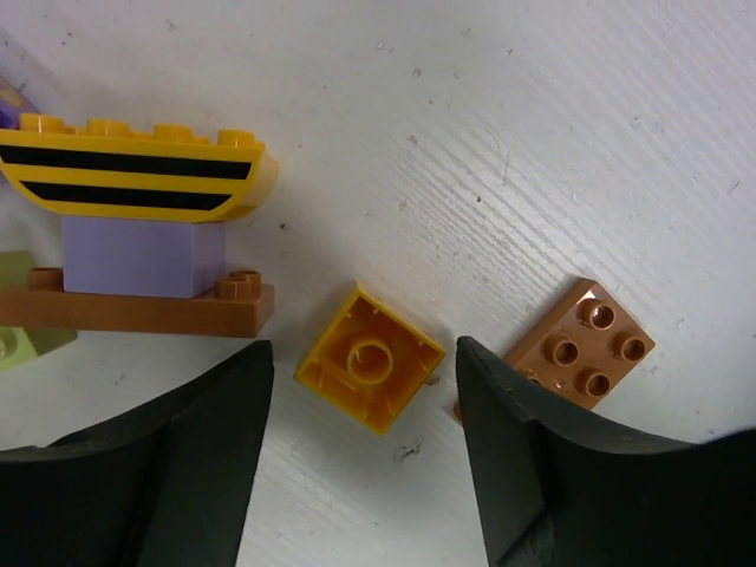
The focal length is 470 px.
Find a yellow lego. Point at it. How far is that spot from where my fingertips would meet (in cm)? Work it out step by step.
Where the fingertips would meet: at (364, 347), depth ≈ 14.9 cm
Yellow lego: at (371, 359), depth ≈ 13.8 cm
Forward = object depth - fingertip depth = 13.8 - 14.9 = -1.1 cm
Right of the fingertips ≈ 0.3 cm
Down from the fingertips ≈ 0.2 cm
Total distance = sqrt(forward^2 + right^2 + down^2) = sqrt((-1.1)^2 + 0.3^2 + 0.2^2) = 1.2 cm
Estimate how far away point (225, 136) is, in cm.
11.5
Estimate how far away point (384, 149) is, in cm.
14.5
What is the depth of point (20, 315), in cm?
11.4
